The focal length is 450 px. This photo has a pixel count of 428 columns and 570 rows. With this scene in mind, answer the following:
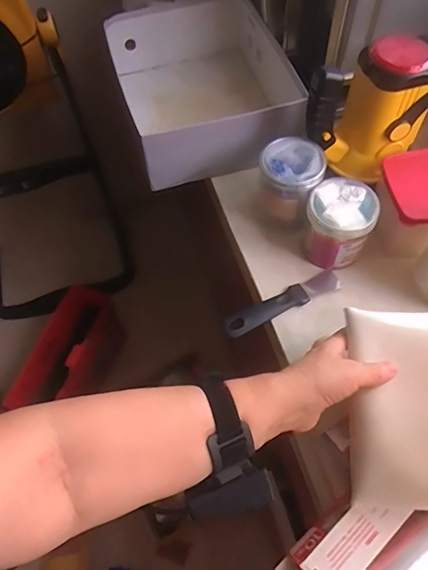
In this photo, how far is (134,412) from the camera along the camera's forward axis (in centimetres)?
31.1

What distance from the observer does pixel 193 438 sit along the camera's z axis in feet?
1.061

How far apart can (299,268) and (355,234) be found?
9.3cm

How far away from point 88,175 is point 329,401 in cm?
108.8

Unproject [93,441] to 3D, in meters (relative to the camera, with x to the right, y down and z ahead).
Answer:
(-0.079, 0.103, 0.293)

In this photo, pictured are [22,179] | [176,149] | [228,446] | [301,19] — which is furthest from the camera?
[22,179]

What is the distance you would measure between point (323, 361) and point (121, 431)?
0.598ft

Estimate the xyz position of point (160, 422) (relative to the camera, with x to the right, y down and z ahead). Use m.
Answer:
(-0.038, 0.097, 0.314)

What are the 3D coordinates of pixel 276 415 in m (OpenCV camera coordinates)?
(0.050, 0.104, 0.356)

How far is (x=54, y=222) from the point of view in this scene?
145.1 centimetres

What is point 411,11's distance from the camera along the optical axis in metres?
0.624

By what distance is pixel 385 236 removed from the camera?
0.585 m

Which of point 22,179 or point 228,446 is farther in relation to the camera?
point 22,179

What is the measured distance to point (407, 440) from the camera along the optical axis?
1.345 ft

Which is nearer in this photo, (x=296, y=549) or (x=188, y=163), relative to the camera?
(x=296, y=549)

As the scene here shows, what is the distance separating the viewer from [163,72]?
0.830 meters

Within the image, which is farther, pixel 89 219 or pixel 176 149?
pixel 89 219

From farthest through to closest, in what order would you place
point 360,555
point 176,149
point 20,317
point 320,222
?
1. point 20,317
2. point 176,149
3. point 320,222
4. point 360,555

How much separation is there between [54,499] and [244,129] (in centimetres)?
51.2

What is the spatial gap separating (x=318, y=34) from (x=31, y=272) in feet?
4.294

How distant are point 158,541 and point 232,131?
34.53 inches

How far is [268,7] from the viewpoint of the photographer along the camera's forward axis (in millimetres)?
685

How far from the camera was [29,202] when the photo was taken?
1.336m
